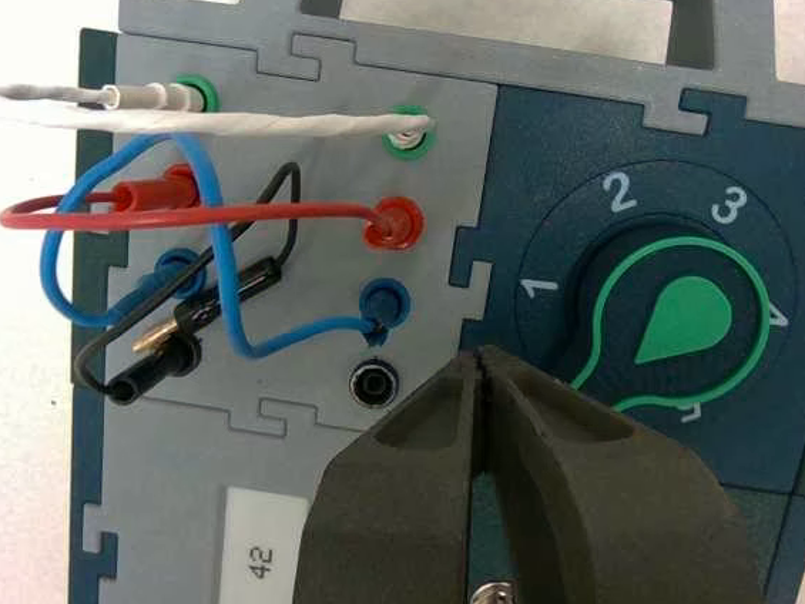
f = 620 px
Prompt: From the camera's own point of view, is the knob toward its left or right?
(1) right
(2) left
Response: 1

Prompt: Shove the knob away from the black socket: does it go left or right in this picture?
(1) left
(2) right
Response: 2

